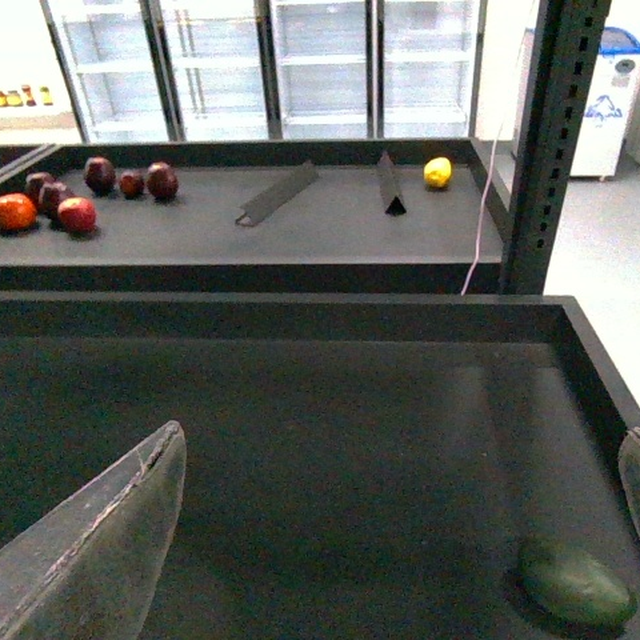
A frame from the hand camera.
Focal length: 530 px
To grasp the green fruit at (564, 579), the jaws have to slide right.
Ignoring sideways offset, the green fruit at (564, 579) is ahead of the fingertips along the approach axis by 8.0 inches.
